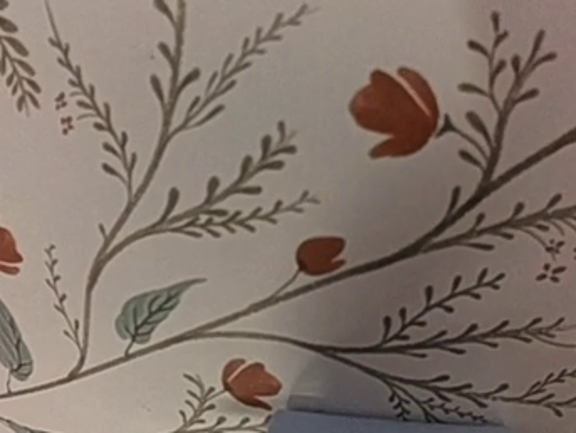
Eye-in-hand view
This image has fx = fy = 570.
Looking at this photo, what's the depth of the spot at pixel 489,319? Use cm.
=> 8.3 cm
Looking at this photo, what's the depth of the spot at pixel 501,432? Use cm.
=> 9.0 cm
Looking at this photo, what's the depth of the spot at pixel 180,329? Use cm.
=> 10.0 cm
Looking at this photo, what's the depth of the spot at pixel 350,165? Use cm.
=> 7.8 cm
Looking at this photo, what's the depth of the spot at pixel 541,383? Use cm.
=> 8.6 cm
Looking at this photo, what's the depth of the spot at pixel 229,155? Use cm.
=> 8.2 cm
